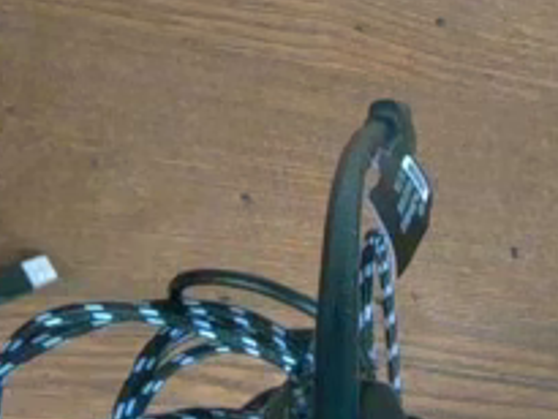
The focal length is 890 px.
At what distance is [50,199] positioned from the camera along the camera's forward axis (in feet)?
1.324

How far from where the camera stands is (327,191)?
43.4 centimetres

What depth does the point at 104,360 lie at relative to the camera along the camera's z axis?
1.304 feet

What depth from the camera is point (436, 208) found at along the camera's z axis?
447 mm

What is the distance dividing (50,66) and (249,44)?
0.313ft

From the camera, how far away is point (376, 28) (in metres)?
0.458

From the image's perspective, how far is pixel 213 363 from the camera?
0.406m

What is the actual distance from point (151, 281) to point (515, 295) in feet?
0.601

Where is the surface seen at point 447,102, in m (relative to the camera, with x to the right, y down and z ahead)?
(0.090, -0.057, 0.460)

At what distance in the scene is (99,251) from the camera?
405 millimetres

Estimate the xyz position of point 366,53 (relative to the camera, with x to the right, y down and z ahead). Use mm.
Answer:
(46, -82, 454)

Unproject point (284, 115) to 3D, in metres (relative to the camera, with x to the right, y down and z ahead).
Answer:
(0.003, -0.047, 0.438)

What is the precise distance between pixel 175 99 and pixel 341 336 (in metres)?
0.347

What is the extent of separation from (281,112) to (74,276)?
4.87 inches

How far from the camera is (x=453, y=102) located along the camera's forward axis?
46.1cm

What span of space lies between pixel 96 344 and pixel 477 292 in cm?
18.5

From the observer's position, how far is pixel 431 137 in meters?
0.454
